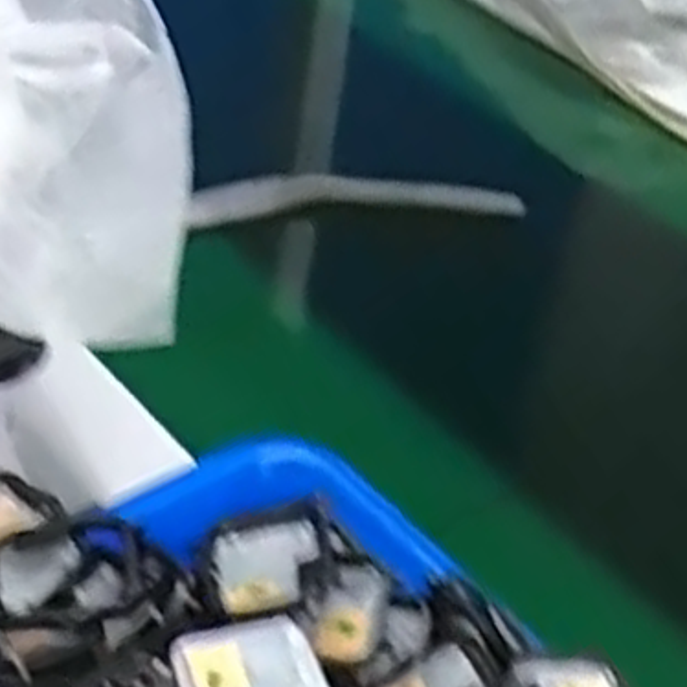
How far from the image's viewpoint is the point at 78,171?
0.346m

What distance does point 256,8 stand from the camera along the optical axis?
35.89 inches

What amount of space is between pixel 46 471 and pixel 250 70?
52.8 centimetres

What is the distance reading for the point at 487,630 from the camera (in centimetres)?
39.0

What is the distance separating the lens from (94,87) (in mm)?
344

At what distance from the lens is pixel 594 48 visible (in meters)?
0.759

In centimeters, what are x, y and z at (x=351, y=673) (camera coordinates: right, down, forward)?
(0.2, 9.6, 38.0)

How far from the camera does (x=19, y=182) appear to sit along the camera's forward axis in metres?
0.330

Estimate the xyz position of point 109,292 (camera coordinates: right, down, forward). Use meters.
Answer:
(-0.059, -0.013, 0.330)

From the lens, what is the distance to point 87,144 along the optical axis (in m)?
0.348

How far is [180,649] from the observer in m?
0.358

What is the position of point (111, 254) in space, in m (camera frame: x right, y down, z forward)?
(-0.059, -0.023, 0.334)

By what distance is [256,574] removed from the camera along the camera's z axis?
1.298 feet
